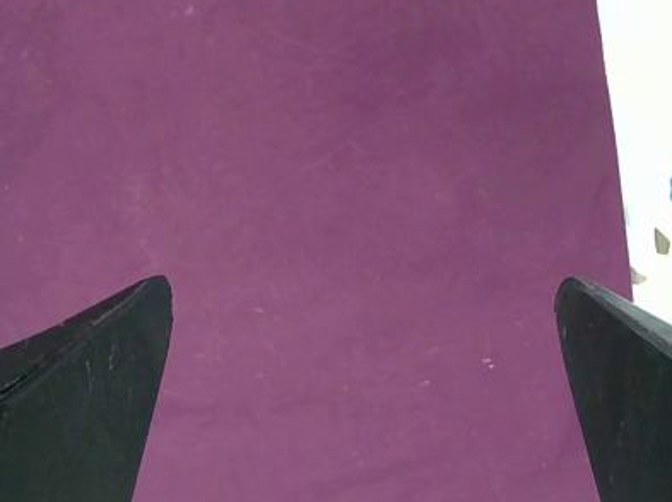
end effector tip to the purple cloth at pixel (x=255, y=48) distance	12.9cm.
